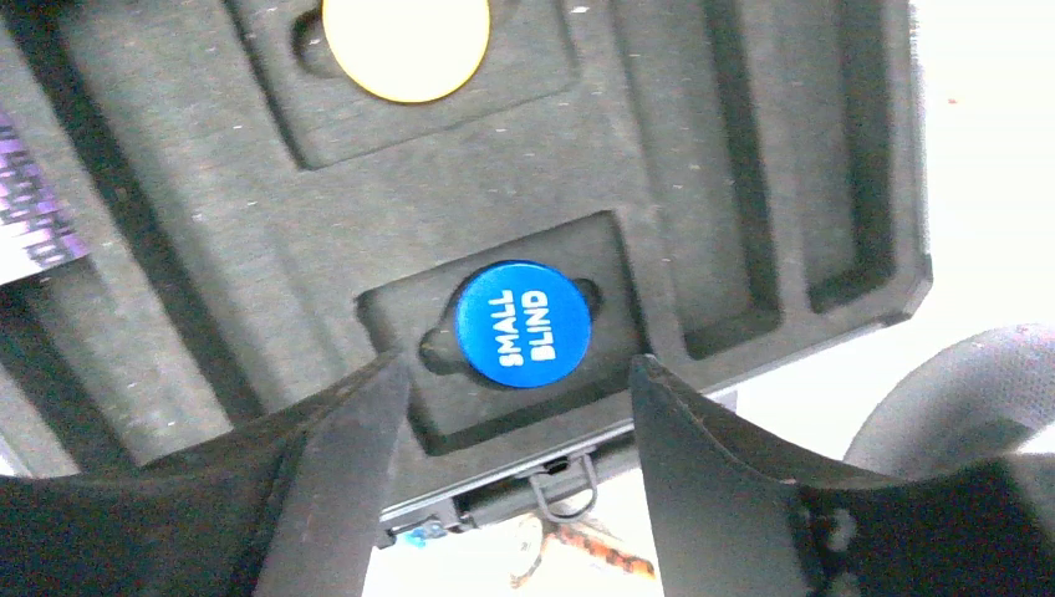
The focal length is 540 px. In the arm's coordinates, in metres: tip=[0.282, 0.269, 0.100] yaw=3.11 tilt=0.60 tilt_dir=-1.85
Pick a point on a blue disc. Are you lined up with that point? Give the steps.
Blue disc: pixel (521, 311)
Going straight down, the gripper lands at: (500, 313)
Error right in the picture ≈ 0.007 m
Error up in the picture ≈ 0.000 m
Picture right, in the arm's axes = (cos(yaw), sin(yaw)) = (cos(3.11), sin(3.11)) = (-1.000, 0.032)
Picture up, in the arm's axes = (-sin(yaw), cos(yaw)) = (-0.032, -1.000)
Move = error right * picture right + error up * picture up = 0.007 * (-1.000, 0.032) + 0.000 * (-0.032, -1.000) = (-0.007, 0.000) m
Target = tip + move = (0.282, 0.269) + (-0.007, 0.000) = (0.275, 0.269) m
Length of the move = sqrt((-0.007)^2 + 0.000^2) = 0.007 m
Lined up (within 0.02 m)? 0.007 < 0.02, so yes
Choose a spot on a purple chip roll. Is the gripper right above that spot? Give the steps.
Purple chip roll: pixel (41, 245)
Going straight down, the gripper lands at: (500, 313)
Error right in the picture ≈ -0.125 m
Error up in the picture ≈ 0.032 m
Picture right, in the arm's axes = (cos(yaw), sin(yaw)) = (cos(3.11), sin(3.11)) = (-1.000, 0.032)
Picture up, in the arm's axes = (-sin(yaw), cos(yaw)) = (-0.032, -1.000)
Move = error right * picture right + error up * picture up = -0.125 * (-1.000, 0.032) + 0.032 * (-0.032, -1.000) = (0.124, -0.036) m
Target = tip + move = (0.282, 0.269) + (0.124, -0.036) = (0.406, 0.233) m
Length of the move = sqrt(0.124^2 + (-0.036)^2) = 0.129 m
Lined up (within 0.02 m)? 0.129 >= 0.02, so no
